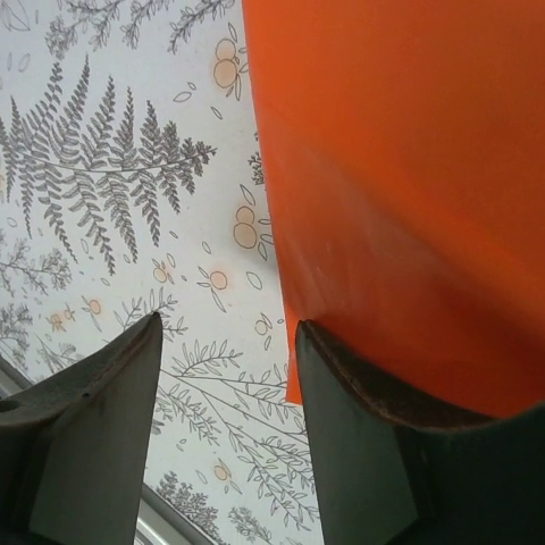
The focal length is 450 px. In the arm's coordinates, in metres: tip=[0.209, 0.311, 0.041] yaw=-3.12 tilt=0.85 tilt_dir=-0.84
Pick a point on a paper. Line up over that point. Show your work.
Paper: at (412, 170)
Going straight down, the gripper lands at: (275, 304)
Gap right in the image ≈ 0.048 m
Gap up in the image ≈ 0.052 m
Image right, in the arm's axes = (cos(yaw), sin(yaw)) = (cos(-3.12), sin(-3.12)) = (-1.000, -0.022)
Image up, in the arm's axes = (-sin(yaw), cos(yaw)) = (0.022, -1.000)
Move = gap right · image right + gap up · image up = 0.048 · (-1.000, -0.022) + 0.052 · (0.022, -1.000) = (-0.047, -0.053) m
New position = tip + move = (0.209, 0.311) + (-0.047, -0.053) = (0.162, 0.258) m
Length of the move = √((-0.047)² + (-0.053)²) = 0.071 m
Lined up before moving (within 0.02 m)? 0.071 ≥ 0.02, so no
